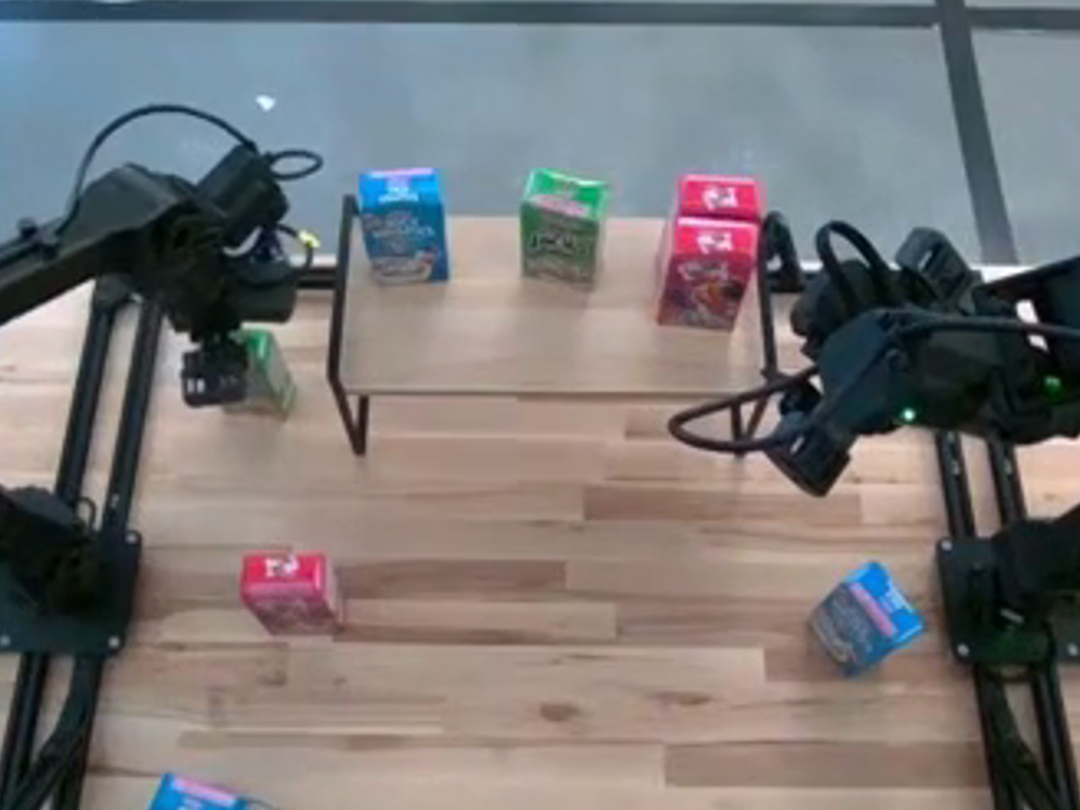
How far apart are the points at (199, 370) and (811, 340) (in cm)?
56.3
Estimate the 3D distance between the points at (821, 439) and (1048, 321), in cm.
15.2
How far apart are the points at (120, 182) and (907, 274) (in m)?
0.570
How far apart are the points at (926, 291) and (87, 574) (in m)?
0.752
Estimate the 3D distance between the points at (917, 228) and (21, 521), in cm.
72.8
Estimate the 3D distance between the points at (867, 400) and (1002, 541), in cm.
46.9
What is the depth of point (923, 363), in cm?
51.7
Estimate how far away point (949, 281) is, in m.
0.668
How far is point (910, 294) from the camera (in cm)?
67.4
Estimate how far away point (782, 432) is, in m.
0.650
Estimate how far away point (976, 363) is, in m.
0.533
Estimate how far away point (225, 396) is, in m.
0.939
